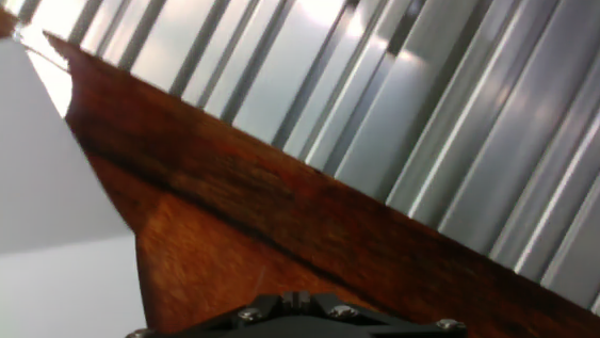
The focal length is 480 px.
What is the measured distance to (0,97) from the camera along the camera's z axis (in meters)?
0.339

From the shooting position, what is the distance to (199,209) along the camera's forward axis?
33.4cm

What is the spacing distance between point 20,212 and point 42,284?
0.052 m

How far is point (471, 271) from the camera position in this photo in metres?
0.325

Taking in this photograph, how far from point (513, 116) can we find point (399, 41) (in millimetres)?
92

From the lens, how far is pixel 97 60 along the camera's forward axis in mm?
336

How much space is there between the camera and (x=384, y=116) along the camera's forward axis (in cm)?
32.8

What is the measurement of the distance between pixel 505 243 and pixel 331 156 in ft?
0.429

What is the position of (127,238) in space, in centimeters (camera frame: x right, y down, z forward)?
(-11.9, 4.8, 33.4)

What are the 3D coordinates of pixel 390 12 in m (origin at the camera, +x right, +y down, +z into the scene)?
(0.062, -0.106, 0.327)

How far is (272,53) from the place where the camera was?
33.1 centimetres

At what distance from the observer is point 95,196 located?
33.6cm

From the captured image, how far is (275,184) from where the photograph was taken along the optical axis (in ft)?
1.086

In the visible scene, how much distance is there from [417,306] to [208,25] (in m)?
0.240

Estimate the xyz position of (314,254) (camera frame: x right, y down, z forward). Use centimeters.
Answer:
(1.0, 5.8, 33.0)

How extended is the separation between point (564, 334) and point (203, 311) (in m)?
0.244

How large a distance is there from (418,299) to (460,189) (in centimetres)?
8.0

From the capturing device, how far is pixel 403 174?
32.8 cm
